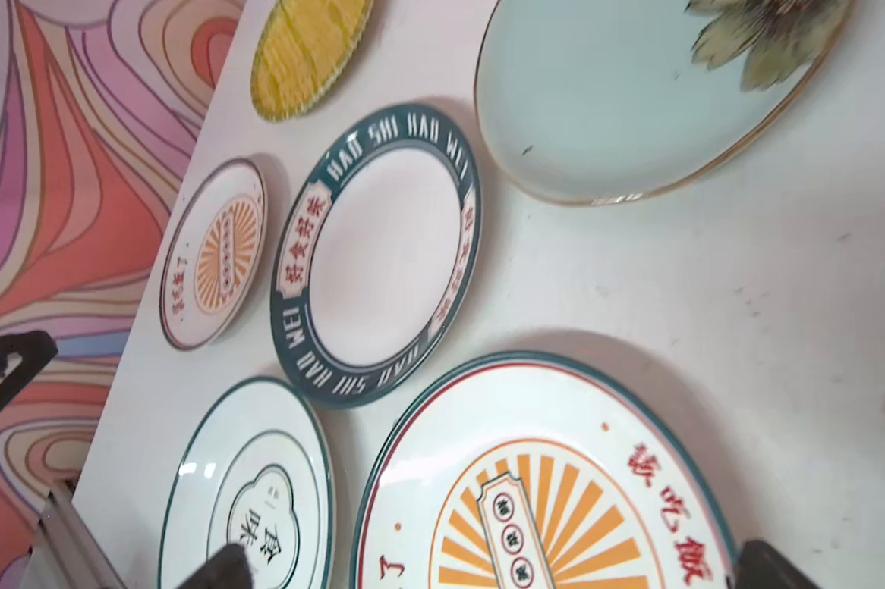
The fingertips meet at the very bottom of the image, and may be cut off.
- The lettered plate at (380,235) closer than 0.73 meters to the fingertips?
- yep
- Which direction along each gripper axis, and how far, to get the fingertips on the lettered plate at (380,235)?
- left by 0.087 meters, then down by 0.050 meters, then forward by 0.284 meters
